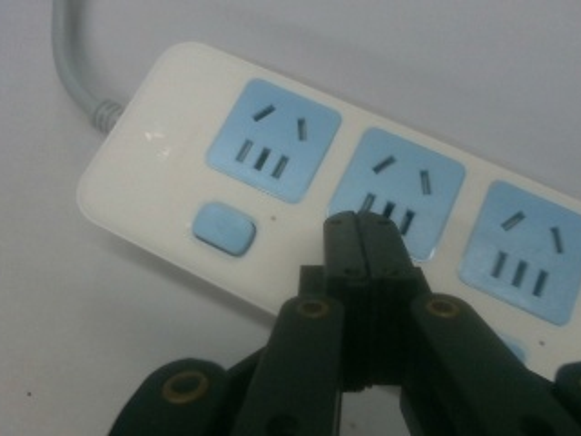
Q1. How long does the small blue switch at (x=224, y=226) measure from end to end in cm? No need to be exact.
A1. Around 2 cm long.

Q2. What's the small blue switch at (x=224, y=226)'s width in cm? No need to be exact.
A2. About 1 cm across.

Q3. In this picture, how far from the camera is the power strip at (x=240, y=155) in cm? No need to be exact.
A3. It's roughly 12 cm from the lens.

